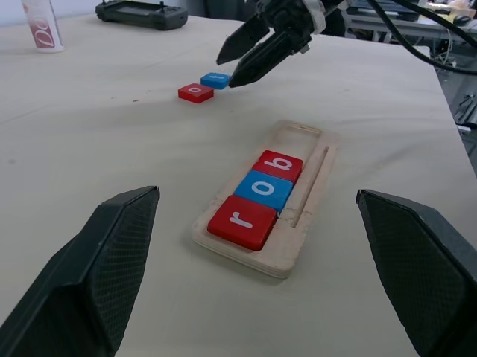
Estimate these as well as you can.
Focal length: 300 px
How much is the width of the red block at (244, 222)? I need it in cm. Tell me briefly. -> Approximately 3.5 centimetres.
